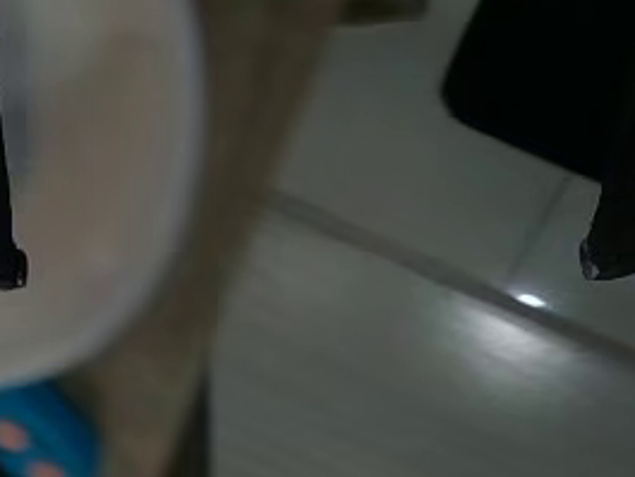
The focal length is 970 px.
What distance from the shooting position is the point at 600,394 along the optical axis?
3.119ft

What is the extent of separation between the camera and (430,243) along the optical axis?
92.8 centimetres

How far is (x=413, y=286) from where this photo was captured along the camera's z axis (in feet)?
3.10

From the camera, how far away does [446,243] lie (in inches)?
36.44

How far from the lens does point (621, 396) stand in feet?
3.11

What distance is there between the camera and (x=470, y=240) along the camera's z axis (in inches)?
36.25

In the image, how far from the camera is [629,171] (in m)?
0.10

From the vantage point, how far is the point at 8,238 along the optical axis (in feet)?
0.36
